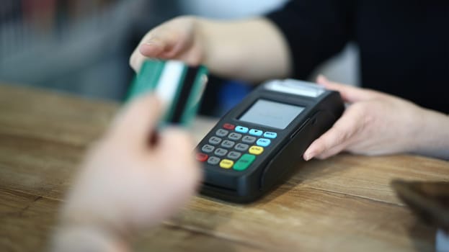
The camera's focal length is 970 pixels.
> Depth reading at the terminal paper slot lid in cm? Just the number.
101.3
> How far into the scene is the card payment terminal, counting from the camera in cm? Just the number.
93.1
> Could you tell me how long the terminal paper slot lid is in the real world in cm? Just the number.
6.3
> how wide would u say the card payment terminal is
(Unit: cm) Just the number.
8.3
